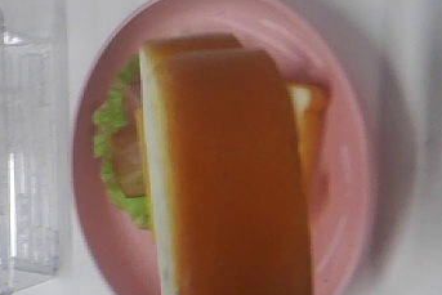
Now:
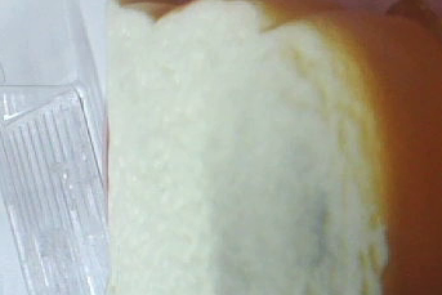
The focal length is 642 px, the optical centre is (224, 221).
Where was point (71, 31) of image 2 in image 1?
[55, 5]
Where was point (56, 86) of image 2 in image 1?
[31, 37]
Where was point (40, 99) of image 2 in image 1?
[16, 42]
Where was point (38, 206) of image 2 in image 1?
out of view
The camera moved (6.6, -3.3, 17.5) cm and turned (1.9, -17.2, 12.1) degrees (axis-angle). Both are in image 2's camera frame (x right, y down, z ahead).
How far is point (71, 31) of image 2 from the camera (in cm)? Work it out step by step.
Same point in image 1: (55, 5)
Lens distortion: small
Corrected for the turn = (55, 5) rotated by (-1.9, 17.2, -12.1) degrees = (214, 55)
Parallax in x = 214 - 71 = 143 px
Pixels from centre = 214 - 224 = -10 px
Depth = (focal length × move right - pixels from centre × move ahead) / parallax = (642 × 6.6 - (-10) × 17.5) / 143 = (4237.2 - (-175)) / 143 = 4412.2 / 143 = 30.9 cm
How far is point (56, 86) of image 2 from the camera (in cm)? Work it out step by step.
Same point in image 1: (31, 37)
Lens distortion: small
Corrected for the turn = (31, 37) rotated by (-1.9, 17.2, -12.1) degrees = (199, 91)
Parallax in x = 199 - 56 = 143 px
Pixels from centre = 199 - 224 = -25 px
Depth = (focal length × move right - pixels from centre × move ahead) / parallax = (642 × 6.6 - (-25) × 17.5) / 143 = (4237.2 - (-437.5)) / 143 = 4674.7 / 143 = 32.7 cm
